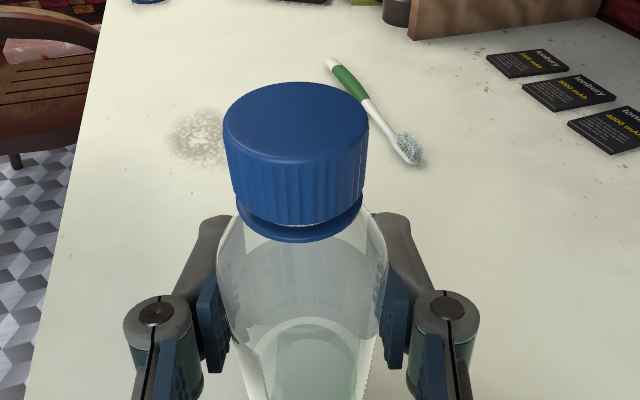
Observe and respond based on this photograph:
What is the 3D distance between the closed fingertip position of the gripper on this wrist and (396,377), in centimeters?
11.3

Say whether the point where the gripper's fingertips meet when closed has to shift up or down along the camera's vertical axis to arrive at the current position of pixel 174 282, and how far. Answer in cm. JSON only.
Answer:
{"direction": "down", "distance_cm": 2.8}

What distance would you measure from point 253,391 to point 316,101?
0.091 metres

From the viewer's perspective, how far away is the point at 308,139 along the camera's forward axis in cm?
7.5

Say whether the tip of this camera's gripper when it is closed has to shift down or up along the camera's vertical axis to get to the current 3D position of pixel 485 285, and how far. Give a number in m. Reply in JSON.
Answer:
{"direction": "down", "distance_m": 0.029}

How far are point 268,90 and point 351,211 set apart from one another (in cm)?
3.0

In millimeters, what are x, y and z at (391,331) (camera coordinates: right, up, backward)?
(18, -33, -108)

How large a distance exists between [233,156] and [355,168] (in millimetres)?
22

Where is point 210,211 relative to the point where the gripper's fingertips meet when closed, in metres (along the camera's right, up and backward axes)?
(-0.073, 0.014, -0.167)

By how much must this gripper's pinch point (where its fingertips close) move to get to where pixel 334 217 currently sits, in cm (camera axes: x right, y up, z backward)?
(0.8, 1.8, 4.7)

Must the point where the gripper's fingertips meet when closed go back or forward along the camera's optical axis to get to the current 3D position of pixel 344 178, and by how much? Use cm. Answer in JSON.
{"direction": "back", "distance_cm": 5.7}

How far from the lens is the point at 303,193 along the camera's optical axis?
3.01 inches

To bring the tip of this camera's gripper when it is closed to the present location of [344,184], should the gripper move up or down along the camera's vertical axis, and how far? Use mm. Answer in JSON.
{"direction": "up", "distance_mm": 25}

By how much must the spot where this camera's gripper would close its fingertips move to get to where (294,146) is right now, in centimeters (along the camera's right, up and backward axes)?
(0.0, 3.1, 6.1)

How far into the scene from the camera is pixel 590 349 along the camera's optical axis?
0.739 ft

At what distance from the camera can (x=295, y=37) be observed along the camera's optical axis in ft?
1.696

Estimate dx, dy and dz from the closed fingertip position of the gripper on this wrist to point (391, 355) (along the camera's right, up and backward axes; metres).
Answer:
(0.023, -0.019, 0.023)

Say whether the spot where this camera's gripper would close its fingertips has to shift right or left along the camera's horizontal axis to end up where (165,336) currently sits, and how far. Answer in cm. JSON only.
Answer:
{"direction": "left", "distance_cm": 2.9}

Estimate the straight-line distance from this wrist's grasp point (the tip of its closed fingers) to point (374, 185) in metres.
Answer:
0.194

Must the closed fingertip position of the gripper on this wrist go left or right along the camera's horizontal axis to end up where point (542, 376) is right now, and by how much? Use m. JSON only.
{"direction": "right", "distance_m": 0.117}
